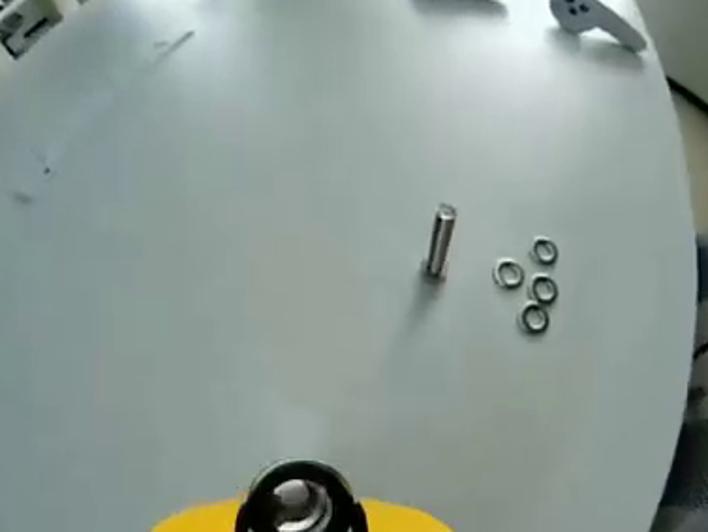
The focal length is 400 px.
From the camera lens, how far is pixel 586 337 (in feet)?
0.68

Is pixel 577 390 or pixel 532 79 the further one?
pixel 532 79

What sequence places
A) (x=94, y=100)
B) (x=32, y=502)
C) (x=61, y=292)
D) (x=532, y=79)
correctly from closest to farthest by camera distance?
1. (x=32, y=502)
2. (x=61, y=292)
3. (x=532, y=79)
4. (x=94, y=100)

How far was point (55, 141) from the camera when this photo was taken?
0.35 m

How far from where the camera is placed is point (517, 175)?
0.27 meters

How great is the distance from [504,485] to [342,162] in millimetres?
228

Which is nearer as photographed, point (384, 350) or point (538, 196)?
point (384, 350)

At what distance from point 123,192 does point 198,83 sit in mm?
146

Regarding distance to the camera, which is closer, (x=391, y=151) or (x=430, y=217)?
(x=430, y=217)

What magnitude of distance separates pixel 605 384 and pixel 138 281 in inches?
12.11

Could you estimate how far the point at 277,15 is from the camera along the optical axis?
41.7 cm

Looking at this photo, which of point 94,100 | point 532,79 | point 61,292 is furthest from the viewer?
point 94,100

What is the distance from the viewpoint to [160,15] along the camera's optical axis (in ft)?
1.60

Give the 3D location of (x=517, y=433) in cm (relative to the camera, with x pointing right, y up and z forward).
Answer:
(8.9, -8.3, 18.5)

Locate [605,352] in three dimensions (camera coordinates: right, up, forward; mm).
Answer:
(154, -44, 202)

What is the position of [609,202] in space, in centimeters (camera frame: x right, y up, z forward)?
(19.2, 5.5, 25.3)

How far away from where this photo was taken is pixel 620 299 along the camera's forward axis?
8.52 inches

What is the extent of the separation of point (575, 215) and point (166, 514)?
1.056 feet

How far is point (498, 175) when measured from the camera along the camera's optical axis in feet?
0.87

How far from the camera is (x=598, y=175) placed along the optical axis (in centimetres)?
26.5

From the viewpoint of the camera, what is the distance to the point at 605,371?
19.6 centimetres

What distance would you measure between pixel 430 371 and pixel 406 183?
0.13 metres

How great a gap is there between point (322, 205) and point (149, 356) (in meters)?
0.15
